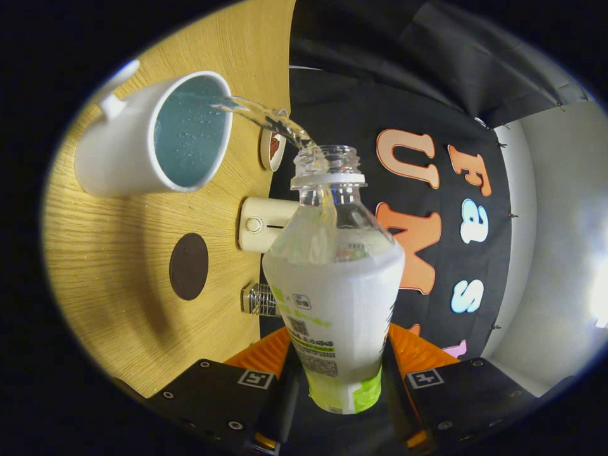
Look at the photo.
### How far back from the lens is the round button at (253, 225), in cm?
About 38.1 cm.

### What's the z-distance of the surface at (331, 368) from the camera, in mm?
About 84 mm.

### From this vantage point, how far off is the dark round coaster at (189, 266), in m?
About 0.228 m.

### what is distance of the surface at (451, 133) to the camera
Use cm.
About 76.6 cm.

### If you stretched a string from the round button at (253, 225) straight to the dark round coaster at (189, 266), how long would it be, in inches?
About 6.7 in.

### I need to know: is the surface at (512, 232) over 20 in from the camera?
Yes.

